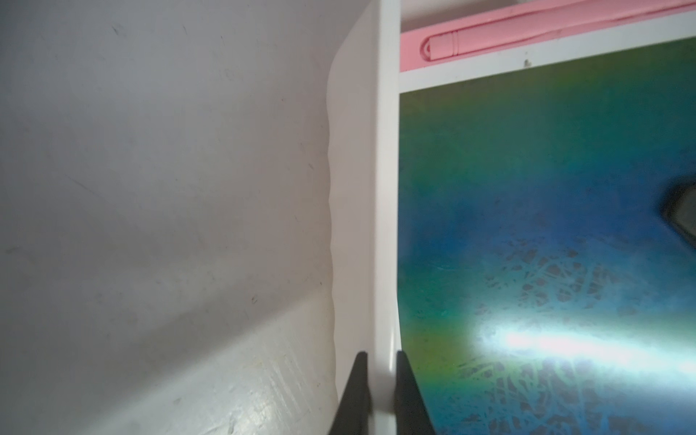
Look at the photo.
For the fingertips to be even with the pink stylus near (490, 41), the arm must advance 6.6 centimeters.
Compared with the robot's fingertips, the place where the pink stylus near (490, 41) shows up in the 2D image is higher.
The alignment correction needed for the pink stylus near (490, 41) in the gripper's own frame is 5.6 centimeters right and 10.8 centimeters up.
